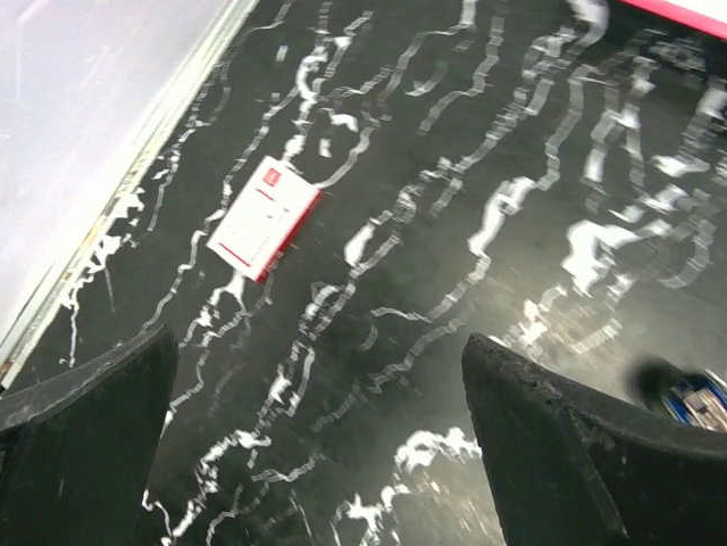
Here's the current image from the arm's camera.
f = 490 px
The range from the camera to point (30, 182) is 29.0cm.
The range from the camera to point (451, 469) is 28.8cm.
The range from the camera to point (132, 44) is 29.1cm.
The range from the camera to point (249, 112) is 31.3cm.
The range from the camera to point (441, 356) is 29.1cm.
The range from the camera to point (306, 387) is 30.1cm.
